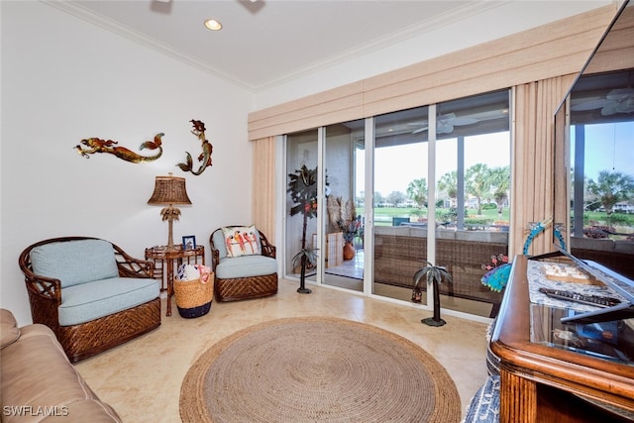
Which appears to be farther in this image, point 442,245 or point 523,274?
point 442,245

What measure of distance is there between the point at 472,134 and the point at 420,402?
2.37 m

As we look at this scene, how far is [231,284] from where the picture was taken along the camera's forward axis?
3.03 meters

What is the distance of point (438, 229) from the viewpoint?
281cm

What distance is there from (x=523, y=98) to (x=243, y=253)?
3.31 meters

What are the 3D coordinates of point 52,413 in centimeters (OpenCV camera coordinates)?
(-69, 52, 69)

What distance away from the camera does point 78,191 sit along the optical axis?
2557mm

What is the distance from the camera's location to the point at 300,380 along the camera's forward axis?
1723 mm

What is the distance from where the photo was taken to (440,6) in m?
2.46

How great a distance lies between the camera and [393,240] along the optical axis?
315cm

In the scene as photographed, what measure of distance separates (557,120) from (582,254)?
3.87 ft

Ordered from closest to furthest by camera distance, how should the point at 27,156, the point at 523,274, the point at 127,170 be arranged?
the point at 523,274 → the point at 27,156 → the point at 127,170

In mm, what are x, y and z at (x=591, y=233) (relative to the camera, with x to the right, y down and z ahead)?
(1186, 94, 1146)

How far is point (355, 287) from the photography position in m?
3.49

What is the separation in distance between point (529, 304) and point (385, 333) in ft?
5.20

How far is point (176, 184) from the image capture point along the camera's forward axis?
283cm

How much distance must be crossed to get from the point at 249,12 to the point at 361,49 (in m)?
1.30

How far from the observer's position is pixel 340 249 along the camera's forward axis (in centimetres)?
391

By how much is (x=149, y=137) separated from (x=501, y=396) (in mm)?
3628

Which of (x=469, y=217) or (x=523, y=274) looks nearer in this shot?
(x=523, y=274)

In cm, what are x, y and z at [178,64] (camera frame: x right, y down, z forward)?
(-173, -183, 332)

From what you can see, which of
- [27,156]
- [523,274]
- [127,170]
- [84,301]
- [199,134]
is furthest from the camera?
[199,134]

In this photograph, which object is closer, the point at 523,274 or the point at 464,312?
the point at 523,274
